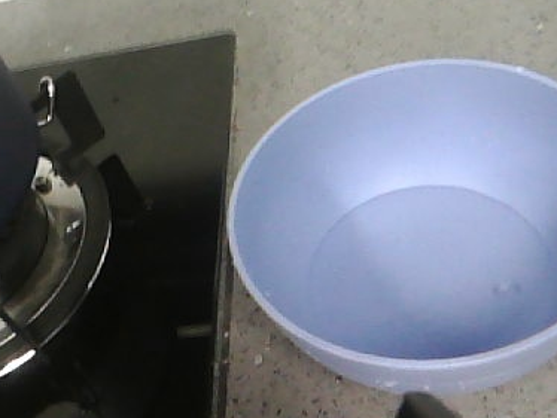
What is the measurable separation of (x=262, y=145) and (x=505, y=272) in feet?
0.390

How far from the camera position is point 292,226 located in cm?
32.4

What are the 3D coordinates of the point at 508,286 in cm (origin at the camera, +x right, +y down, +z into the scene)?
(9.8, 3.3, 31.6)

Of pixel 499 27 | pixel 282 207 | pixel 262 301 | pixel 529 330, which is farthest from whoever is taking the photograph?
pixel 499 27

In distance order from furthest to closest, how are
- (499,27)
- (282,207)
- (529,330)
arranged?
1. (499,27)
2. (282,207)
3. (529,330)

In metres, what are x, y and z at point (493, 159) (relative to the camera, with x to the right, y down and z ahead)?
(0.095, -0.021, 0.331)

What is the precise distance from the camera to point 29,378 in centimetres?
34.1

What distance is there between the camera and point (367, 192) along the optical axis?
35.2 centimetres

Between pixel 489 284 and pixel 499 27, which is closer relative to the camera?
pixel 489 284

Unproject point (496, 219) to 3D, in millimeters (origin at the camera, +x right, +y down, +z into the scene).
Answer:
(98, 5, 334)

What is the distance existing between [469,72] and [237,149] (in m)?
0.149

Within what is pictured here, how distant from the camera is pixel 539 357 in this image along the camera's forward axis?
0.249 meters

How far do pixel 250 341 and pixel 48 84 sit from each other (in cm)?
17.6

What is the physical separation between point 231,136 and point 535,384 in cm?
21.5

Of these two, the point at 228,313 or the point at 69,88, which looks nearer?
the point at 228,313

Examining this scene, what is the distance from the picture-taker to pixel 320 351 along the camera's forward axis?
0.251m

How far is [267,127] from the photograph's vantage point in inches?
16.77

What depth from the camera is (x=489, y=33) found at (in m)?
0.436

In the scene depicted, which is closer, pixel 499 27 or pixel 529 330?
pixel 529 330

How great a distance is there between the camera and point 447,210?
344mm

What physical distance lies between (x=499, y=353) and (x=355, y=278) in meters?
0.111

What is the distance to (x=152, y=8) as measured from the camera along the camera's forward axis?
52.9 cm

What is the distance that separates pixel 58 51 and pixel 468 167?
31.5 centimetres
